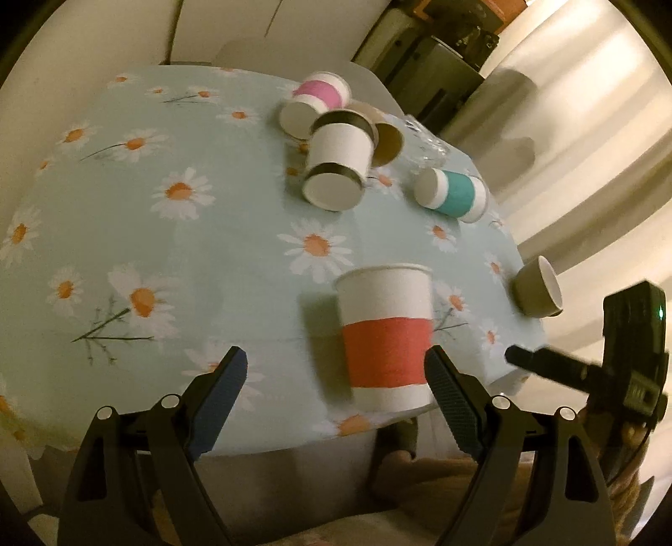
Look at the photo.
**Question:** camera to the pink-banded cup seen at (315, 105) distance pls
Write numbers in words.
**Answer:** Twenty-three centimetres.

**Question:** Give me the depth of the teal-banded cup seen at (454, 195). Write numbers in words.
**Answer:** Twenty-nine centimetres.

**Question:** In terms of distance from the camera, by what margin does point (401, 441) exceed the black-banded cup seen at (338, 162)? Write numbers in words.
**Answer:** Thirty-four centimetres.

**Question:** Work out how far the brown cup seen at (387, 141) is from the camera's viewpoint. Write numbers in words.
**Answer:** Twenty-eight centimetres.

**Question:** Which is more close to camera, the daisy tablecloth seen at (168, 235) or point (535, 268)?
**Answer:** The daisy tablecloth seen at (168, 235).

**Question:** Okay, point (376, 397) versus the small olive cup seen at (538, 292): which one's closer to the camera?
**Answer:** Point (376, 397).

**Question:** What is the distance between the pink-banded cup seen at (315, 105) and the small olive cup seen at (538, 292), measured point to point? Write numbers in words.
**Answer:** Forty centimetres.

